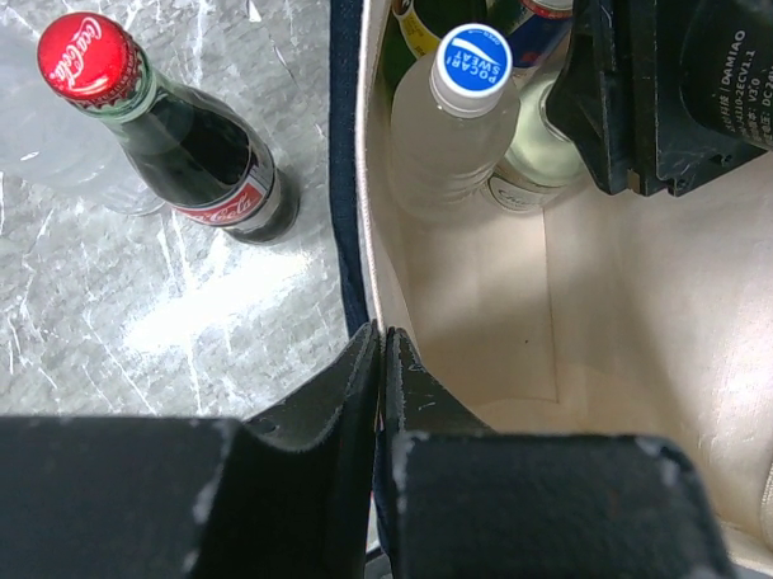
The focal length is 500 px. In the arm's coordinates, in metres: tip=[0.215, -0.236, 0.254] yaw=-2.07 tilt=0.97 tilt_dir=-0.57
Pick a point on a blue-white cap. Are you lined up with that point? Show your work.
Blue-white cap: at (472, 59)
Going straight down, the gripper lands at: (366, 324)
Gap right in the image: about 0.034 m
Gap up in the image: about 0.105 m
Image right, in the arm's axes = (cos(yaw), sin(yaw)) = (cos(-2.07), sin(-2.07)) = (-0.479, -0.878)
Image up, in the arm's axes = (-sin(yaw), cos(yaw)) = (0.878, -0.479)
Move = gap right * image right + gap up * image up = 0.034 * (-0.479, -0.878) + 0.105 * (0.878, -0.479) = (0.076, -0.080) m
New position = tip + move = (0.215, -0.236) + (0.076, -0.080) = (0.291, -0.316) m
Length of the move = sqrt(0.076^2 + (-0.080)^2) = 0.110 m
Lined up (within 0.02 m)? 0.110 >= 0.02, so no
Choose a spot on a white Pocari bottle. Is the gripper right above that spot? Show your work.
White Pocari bottle: at (455, 108)
Going straight down, the gripper lands at: (366, 324)
Gap right in the image: about 0.030 m
Gap up in the image: about 0.091 m
Image right, in the arm's axes = (cos(yaw), sin(yaw)) = (cos(-2.07), sin(-2.07)) = (-0.479, -0.878)
Image up, in the arm's axes = (-sin(yaw), cos(yaw)) = (0.878, -0.479)
Move = gap right * image right + gap up * image up = 0.030 * (-0.479, -0.878) + 0.091 * (0.878, -0.479) = (0.066, -0.070) m
New position = tip + move = (0.215, -0.236) + (0.066, -0.070) = (0.281, -0.306) m
Length of the move = sqrt(0.066^2 + (-0.070)^2) = 0.096 m
Lined up (within 0.02 m)? 0.096 >= 0.02, so no
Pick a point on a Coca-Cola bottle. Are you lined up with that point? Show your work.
Coca-Cola bottle: at (196, 153)
Going straight down, the gripper lands at: (366, 324)
Gap right in the image: about -0.076 m
Gap up in the image: about 0.072 m
Image right, in the arm's axes = (cos(yaw), sin(yaw)) = (cos(-2.07), sin(-2.07)) = (-0.479, -0.878)
Image up, in the arm's axes = (-sin(yaw), cos(yaw)) = (0.878, -0.479)
Move = gap right * image right + gap up * image up = -0.076 * (-0.479, -0.878) + 0.072 * (0.878, -0.479) = (0.100, 0.032) m
New position = tip + move = (0.215, -0.236) + (0.100, 0.032) = (0.315, -0.204) m
Length of the move = sqrt(0.100^2 + 0.032^2) = 0.105 m
Lined up (within 0.02 m)? 0.105 >= 0.02, so no
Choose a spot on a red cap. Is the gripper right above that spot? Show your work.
Red cap: at (85, 52)
Going straight down, the gripper lands at: (366, 324)
Gap right in the image: about -0.089 m
Gap up in the image: about 0.081 m
Image right, in the arm's axes = (cos(yaw), sin(yaw)) = (cos(-2.07), sin(-2.07)) = (-0.479, -0.878)
Image up, in the arm's axes = (-sin(yaw), cos(yaw)) = (0.878, -0.479)
Move = gap right * image right + gap up * image up = -0.089 * (-0.479, -0.878) + 0.081 * (0.878, -0.479) = (0.114, 0.039) m
New position = tip + move = (0.215, -0.236) + (0.114, 0.039) = (0.329, -0.197) m
Length of the move = sqrt(0.114^2 + 0.039^2) = 0.120 m
Lined up (within 0.02 m)? 0.120 >= 0.02, so no
